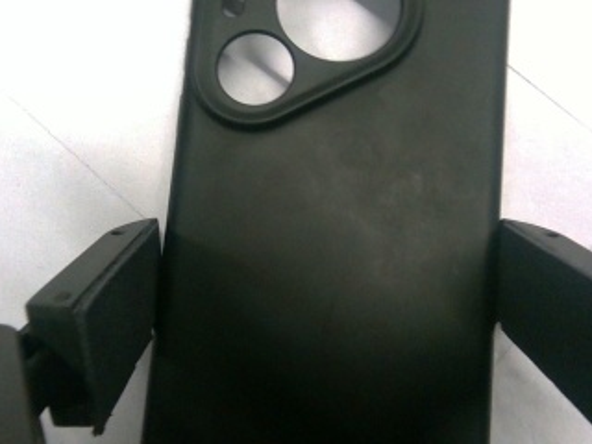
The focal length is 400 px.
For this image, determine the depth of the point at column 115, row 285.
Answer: About 65 millimetres.
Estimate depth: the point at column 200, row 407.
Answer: Close to 82 millimetres.
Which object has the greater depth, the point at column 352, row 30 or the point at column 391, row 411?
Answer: It would be the point at column 352, row 30.
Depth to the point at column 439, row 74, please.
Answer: Roughly 87 millimetres from the viewpoint.
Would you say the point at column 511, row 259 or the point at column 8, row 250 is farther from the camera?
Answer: That would be the point at column 8, row 250.
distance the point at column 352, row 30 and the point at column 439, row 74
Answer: About 32 millimetres apart.
